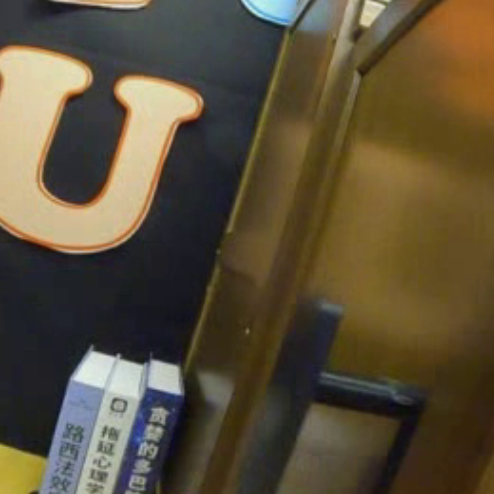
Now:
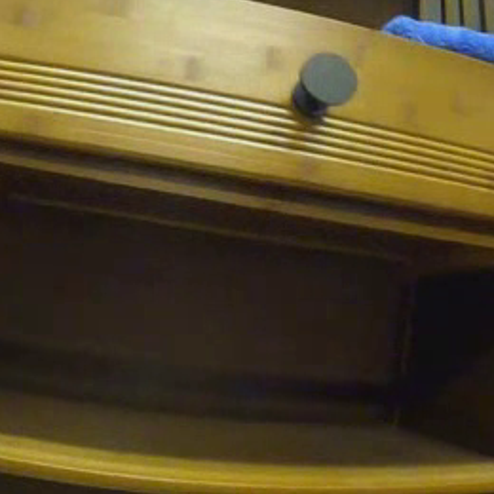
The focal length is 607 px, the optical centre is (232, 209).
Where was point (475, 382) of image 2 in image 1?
out of view
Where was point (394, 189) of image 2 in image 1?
out of view
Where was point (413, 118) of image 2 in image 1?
out of view
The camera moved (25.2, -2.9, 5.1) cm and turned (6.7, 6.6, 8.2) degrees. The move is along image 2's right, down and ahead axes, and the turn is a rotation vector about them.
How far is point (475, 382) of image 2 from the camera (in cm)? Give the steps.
Same point in image 1: out of view, so can't triangulate
Estimated depth ≈ 57.9 cm
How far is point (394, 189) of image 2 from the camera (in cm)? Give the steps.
Same point in image 1: out of view, so can't triangulate
Estimated depth ≈ 41.8 cm
